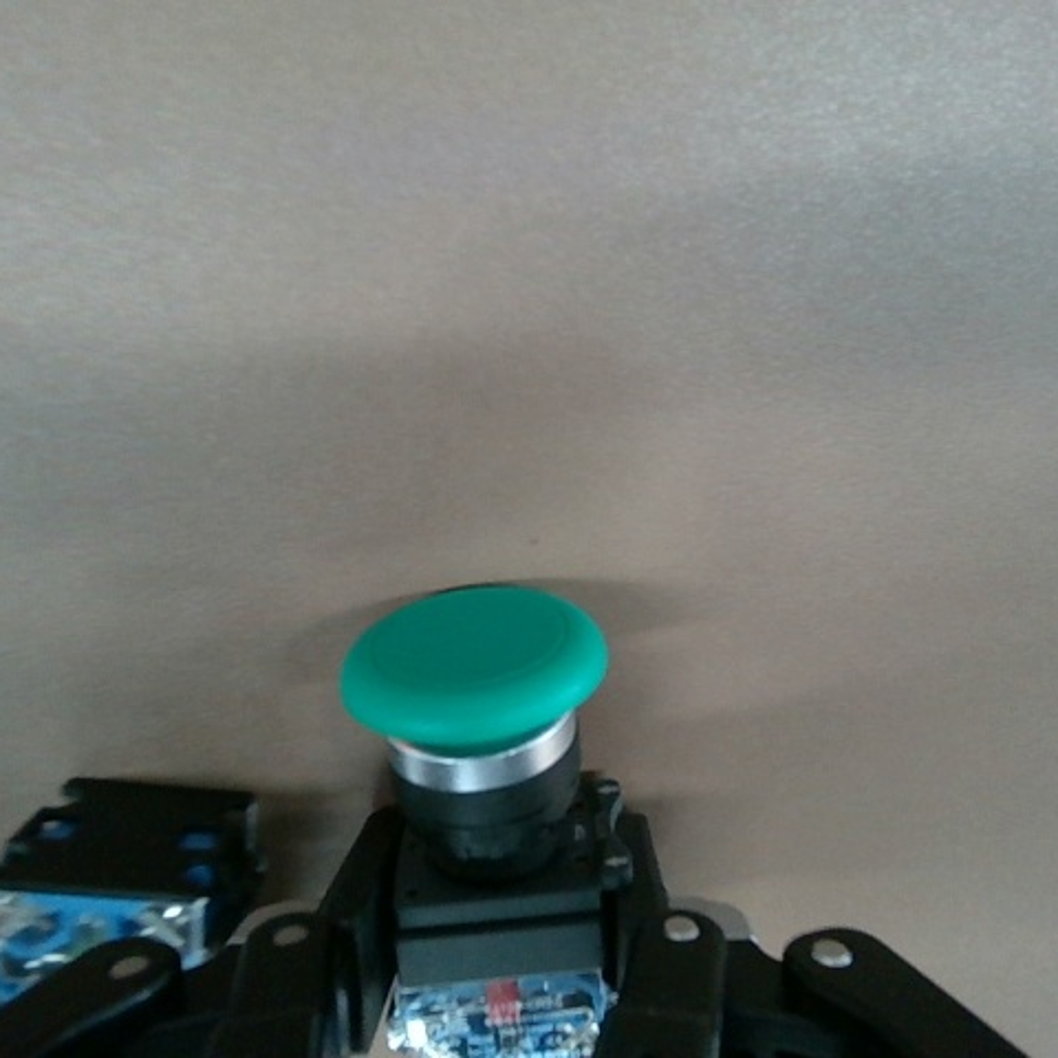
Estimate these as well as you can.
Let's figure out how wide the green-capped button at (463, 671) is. Around 3.9cm, I'd say.
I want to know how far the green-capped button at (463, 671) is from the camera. 12.4cm, roughly.
